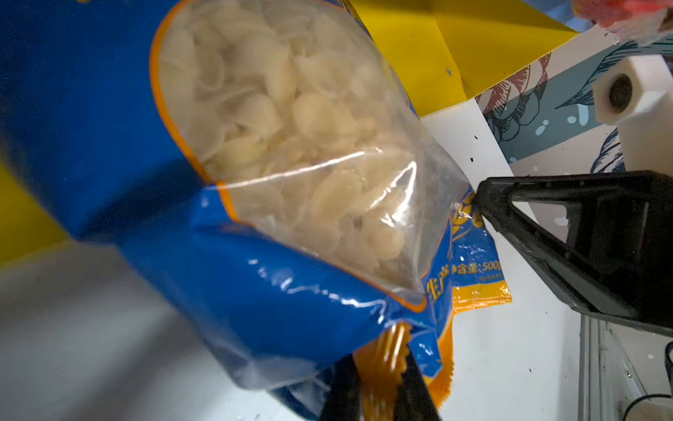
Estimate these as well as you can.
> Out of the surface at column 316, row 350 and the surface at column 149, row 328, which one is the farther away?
the surface at column 149, row 328
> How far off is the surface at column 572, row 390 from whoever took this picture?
about 328 mm
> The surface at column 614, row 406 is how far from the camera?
about 386 mm
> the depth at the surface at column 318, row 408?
about 105 mm
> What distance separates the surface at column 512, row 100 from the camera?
about 422 mm
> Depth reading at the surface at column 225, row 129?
about 77 mm
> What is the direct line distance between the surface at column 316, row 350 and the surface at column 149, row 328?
about 80 mm
